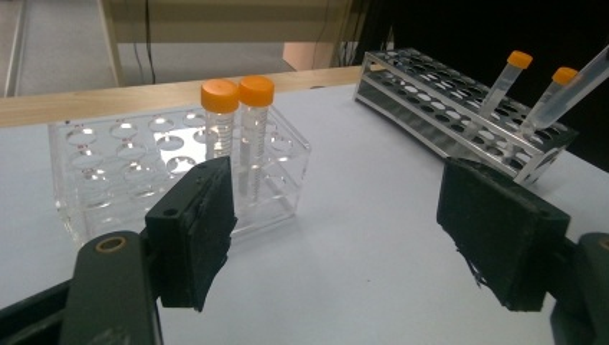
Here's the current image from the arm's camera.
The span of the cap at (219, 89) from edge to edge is 0.8 in.
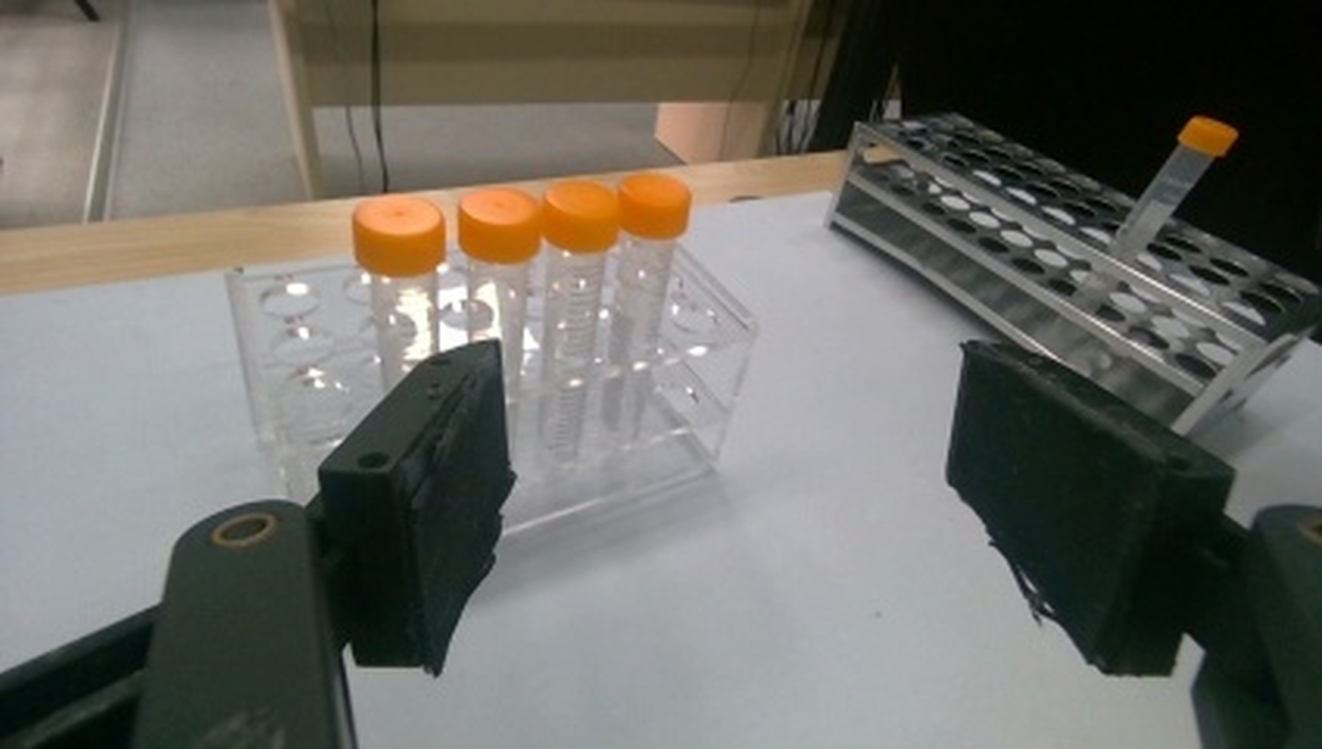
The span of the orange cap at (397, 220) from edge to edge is 0.8 in.
